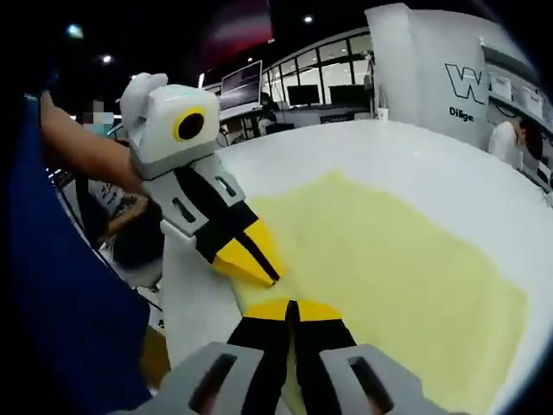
1. Guess how far the garment near (389, 268) is from the lens.
The depth of the garment near (389, 268) is 5 in.
2. Seen from the camera, which is farther off, the surface at (284, 207) or the surface at (357, 124)?
Of the surface at (284, 207) and the surface at (357, 124), the more distant from the viewpoint is the surface at (357, 124).
3. i need the depth for the surface at (277, 60)
Relative to the camera, the surface at (277, 60) sits at a depth of 159 in.
4. How far off is the garment near (389, 268) from the surface at (232, 156)?
Straight-line distance, the surface at (232, 156) to the garment near (389, 268): 20 in.
